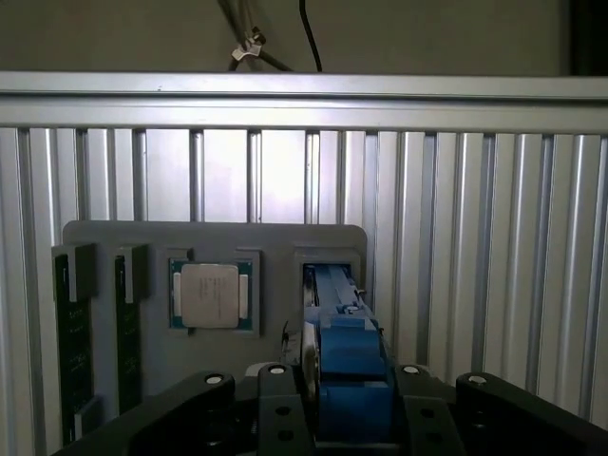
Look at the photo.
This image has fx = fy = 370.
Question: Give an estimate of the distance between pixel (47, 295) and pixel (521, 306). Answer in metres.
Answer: They're about 0.337 meters apart.

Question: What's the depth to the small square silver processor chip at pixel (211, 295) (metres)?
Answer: The camera is 0.240 meters from the small square silver processor chip at pixel (211, 295).

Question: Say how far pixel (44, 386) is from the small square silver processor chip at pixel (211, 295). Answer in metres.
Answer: Looks like 0.151 meters.

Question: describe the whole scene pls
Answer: A gray plate on a ribbed silver metal surface holds two upright green circuit boards on the left and a processor chip near the middle. Black gripper fingers reach in from the bottom around a blue object at the plate's right side. Some cables are visible against the dull wall at the top.

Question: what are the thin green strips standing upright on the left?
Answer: They're circuit boards that look like computer memory modules.

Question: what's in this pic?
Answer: A robot gripper with a blue object between its black fingers is in front of a gray holder plate carrying a processor chip and two green circuit boards.

